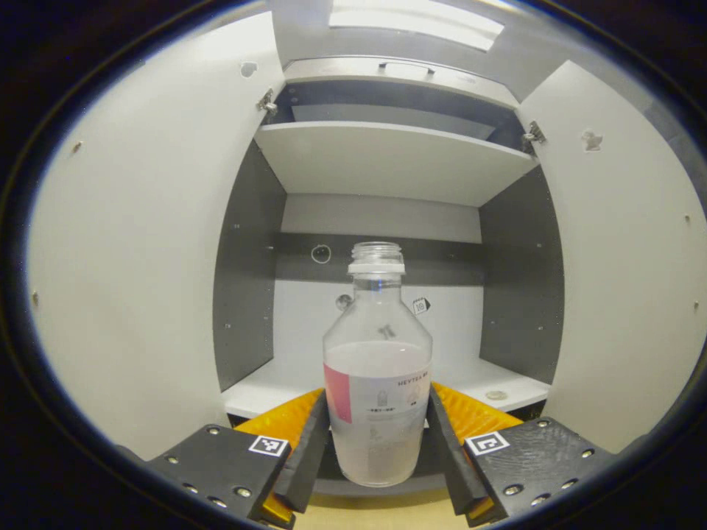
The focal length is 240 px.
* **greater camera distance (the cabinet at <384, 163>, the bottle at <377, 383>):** The cabinet.
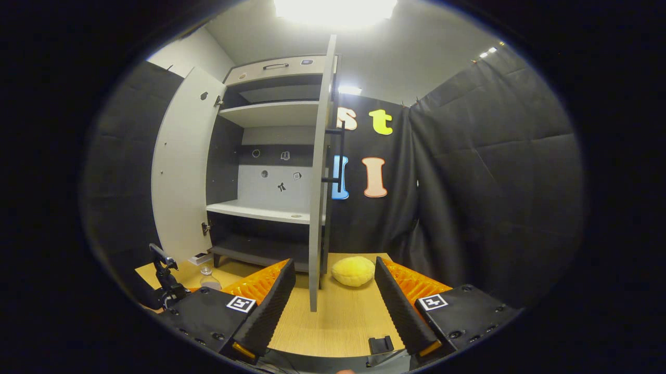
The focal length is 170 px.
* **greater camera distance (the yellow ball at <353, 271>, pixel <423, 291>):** The yellow ball at <353, 271>.
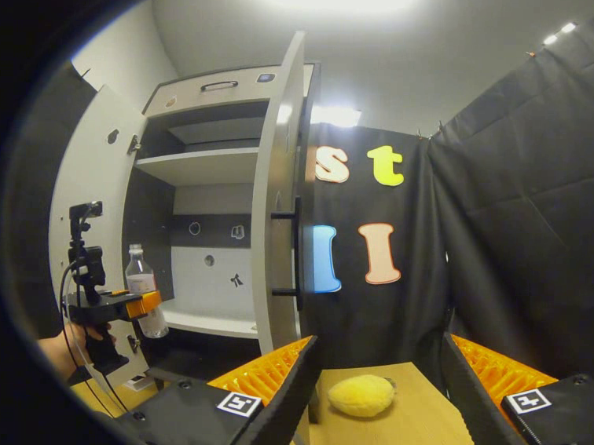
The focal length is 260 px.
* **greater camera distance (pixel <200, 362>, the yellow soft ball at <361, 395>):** Pixel <200, 362>.
